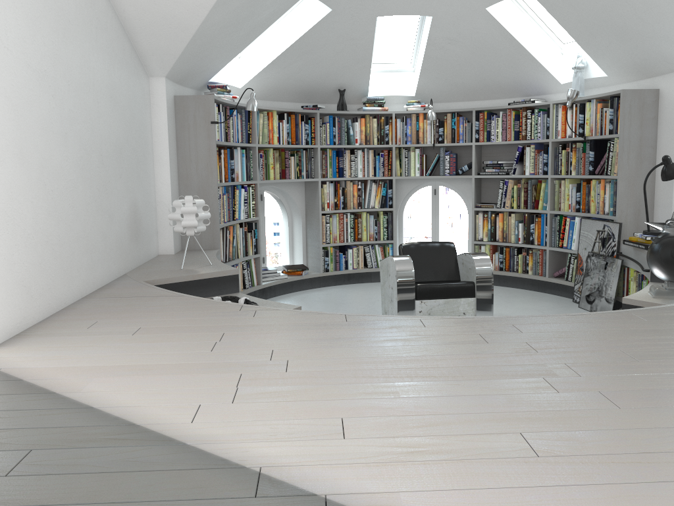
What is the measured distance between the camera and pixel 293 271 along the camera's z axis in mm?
6696

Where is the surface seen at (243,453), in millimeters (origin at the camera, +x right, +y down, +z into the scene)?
(-236, 551, 1476)

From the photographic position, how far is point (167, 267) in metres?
4.33

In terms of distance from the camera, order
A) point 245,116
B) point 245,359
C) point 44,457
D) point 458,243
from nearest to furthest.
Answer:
point 44,457 → point 245,359 → point 245,116 → point 458,243

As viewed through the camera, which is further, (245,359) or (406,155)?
(406,155)

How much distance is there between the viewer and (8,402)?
1.83 metres

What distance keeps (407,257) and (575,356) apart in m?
2.71

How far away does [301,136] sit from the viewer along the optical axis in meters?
6.62

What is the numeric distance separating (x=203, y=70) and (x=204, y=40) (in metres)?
0.76

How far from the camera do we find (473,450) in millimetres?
1470

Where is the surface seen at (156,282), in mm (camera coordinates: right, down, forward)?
(-1191, 310, 3860)

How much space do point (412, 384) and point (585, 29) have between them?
4.50 meters

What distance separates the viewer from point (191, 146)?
5.15 meters

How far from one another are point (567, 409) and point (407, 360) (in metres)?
0.61

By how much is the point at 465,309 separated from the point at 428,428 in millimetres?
3331

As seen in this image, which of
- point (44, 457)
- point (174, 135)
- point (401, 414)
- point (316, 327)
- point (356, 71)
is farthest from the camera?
point (356, 71)

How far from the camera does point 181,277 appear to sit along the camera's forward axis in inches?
156

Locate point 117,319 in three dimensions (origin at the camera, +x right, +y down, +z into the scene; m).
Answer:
(-1.07, 0.41, 2.84)

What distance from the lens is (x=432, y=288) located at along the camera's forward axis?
479cm

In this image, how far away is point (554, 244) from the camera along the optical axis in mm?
6262

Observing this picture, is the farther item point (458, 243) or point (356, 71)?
point (458, 243)

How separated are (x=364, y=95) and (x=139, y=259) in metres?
3.70

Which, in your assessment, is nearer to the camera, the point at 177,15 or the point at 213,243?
the point at 177,15
